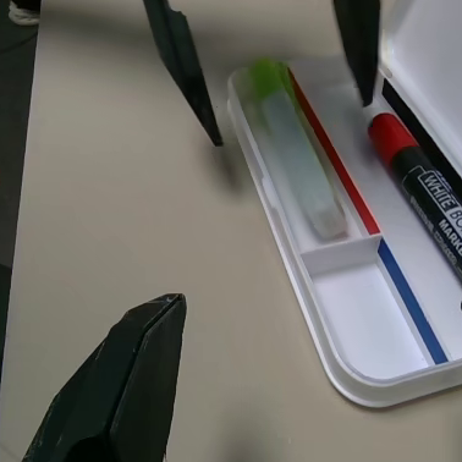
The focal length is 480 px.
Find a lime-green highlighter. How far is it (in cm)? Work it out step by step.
Pixel: (301, 164)
Edges: (279, 156), (310, 143)
Apparent span = sqrt((310 - 279)**2 + (156 - 143)**2) = 34 px
Real span ~ 1.6 cm
Distance = focal length * real span / apparent span = 480 * 1.6 / 34 = 22.6 cm
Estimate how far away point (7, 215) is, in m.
1.08
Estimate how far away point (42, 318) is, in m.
0.18
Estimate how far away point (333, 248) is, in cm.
18.9
